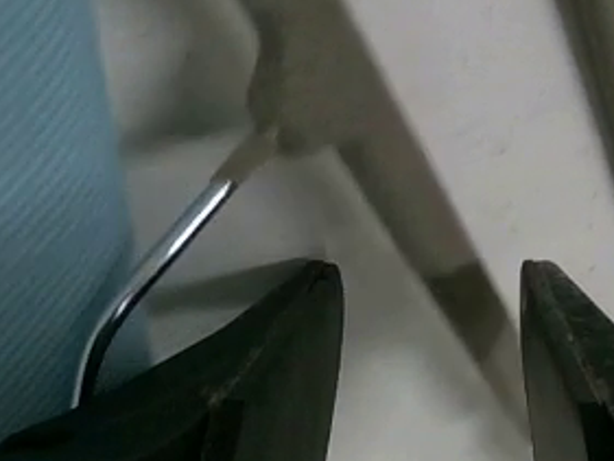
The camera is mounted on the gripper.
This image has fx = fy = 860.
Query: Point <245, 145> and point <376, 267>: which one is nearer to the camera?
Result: Point <245, 145>
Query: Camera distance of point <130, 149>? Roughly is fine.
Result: ~118 mm
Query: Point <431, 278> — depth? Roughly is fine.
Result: ~156 mm
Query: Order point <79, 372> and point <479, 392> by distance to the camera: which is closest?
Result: Point <79, 372>
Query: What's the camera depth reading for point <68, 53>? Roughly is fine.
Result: ~94 mm
